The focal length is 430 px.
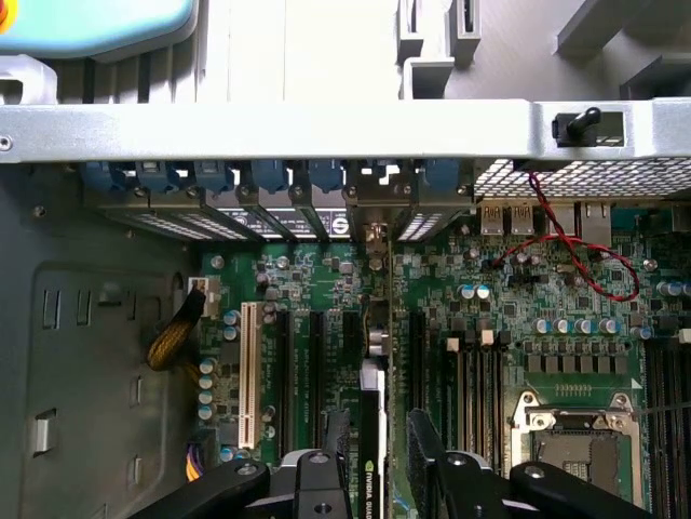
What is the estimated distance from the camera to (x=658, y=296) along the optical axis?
0.854 ft

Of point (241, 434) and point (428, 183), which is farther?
point (241, 434)

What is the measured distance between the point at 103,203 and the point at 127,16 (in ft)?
0.59

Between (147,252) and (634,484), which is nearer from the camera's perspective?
(147,252)

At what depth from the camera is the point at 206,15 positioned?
0.30m

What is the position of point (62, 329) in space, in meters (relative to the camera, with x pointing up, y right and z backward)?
(-0.024, -0.104, -0.155)

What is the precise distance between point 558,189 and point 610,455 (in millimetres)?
166

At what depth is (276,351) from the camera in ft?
0.87

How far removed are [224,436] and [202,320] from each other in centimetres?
7.2

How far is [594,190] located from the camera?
217mm

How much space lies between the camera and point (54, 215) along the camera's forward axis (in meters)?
0.15

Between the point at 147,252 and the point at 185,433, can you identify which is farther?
the point at 185,433

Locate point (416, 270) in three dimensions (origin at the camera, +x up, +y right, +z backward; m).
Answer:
(-0.004, 0.045, -0.267)

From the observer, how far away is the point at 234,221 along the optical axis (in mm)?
204

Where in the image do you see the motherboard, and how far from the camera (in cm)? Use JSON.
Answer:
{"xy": [507, 314], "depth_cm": 26.2}

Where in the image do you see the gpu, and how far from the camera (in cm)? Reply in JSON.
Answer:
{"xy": [369, 434], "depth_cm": 19.8}

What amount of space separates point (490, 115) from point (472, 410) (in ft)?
0.63

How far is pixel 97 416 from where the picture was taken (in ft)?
0.58

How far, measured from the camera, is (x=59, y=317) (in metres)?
0.15
